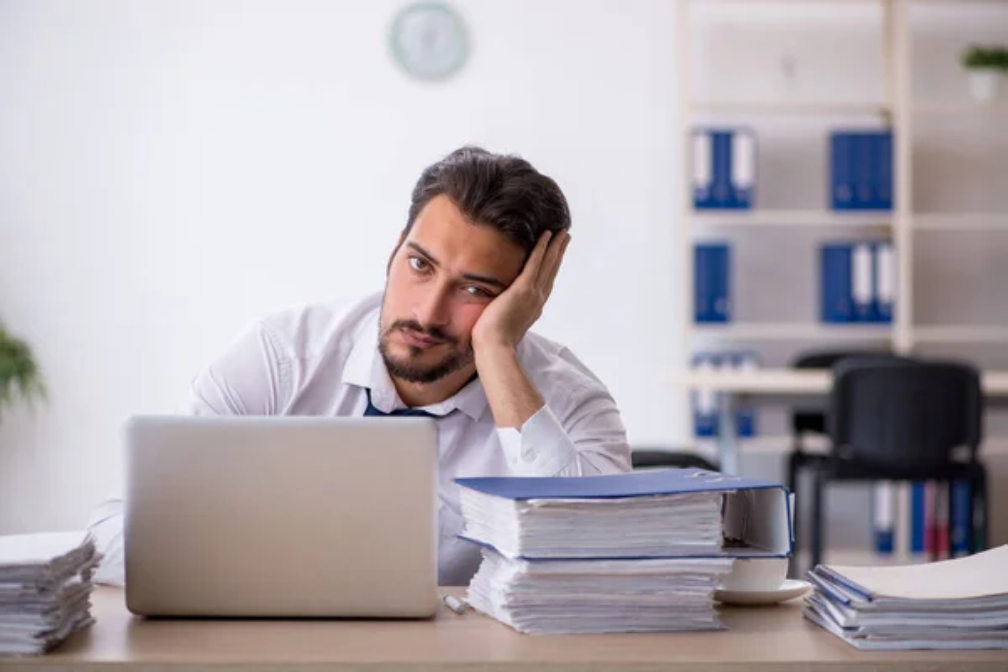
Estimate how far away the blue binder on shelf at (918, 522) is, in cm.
517.6
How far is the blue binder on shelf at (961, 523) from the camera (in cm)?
508.2
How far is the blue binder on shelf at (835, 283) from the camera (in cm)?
519.1
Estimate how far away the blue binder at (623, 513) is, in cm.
134.7
